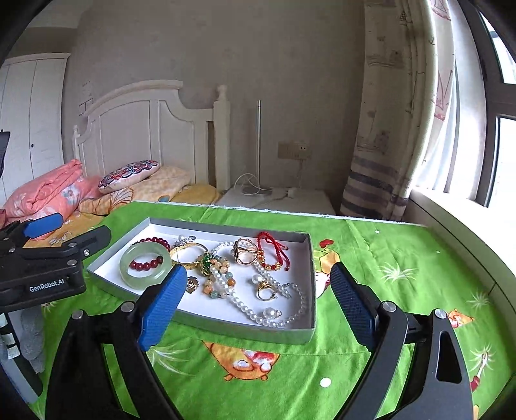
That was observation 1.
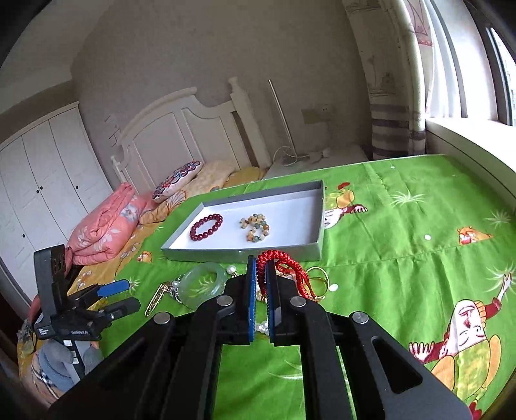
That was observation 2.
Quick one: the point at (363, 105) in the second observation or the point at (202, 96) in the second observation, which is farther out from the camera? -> The point at (202, 96) in the second observation
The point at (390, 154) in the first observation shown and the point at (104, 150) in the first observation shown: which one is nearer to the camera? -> The point at (390, 154) in the first observation shown
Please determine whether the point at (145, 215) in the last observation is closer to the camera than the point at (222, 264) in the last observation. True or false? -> False
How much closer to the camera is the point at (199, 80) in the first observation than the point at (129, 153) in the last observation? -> 21.6 inches
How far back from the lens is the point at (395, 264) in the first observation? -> 10.3 inches
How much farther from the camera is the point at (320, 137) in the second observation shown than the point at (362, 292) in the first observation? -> 37.1 inches
